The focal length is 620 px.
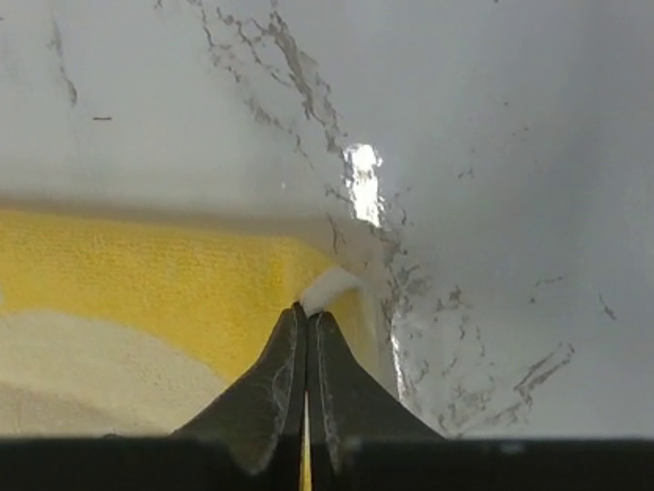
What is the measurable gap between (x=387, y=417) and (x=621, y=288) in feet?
0.276

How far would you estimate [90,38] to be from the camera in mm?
179

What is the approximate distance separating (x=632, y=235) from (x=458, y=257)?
0.130 feet

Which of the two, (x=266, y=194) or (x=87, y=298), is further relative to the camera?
(x=87, y=298)

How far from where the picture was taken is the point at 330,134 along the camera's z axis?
6.24 inches

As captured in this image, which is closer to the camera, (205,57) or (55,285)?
(205,57)

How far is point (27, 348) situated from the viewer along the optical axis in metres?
0.212

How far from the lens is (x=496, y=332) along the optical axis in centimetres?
15.6

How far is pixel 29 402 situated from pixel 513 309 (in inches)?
6.85

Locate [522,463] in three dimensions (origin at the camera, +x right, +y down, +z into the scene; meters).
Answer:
(0.011, 0.012, 0.033)

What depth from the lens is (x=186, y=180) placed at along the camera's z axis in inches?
7.05

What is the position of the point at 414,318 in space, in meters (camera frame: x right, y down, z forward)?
(0.023, 0.019, 0.164)

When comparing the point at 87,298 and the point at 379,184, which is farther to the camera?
the point at 87,298

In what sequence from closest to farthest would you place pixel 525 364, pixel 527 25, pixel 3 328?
pixel 527 25 → pixel 525 364 → pixel 3 328

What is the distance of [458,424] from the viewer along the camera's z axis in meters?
0.167

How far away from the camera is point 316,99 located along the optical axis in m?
0.157

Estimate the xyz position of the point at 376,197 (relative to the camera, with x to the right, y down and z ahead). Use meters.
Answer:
(0.013, -0.012, 0.159)

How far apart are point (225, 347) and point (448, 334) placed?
6.4 cm

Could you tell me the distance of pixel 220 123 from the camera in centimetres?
17.0

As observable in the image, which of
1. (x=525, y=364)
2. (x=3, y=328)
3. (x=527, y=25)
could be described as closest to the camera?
(x=527, y=25)

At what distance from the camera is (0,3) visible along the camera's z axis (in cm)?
18.8

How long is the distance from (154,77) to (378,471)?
162mm

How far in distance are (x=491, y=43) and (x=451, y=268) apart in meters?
0.054
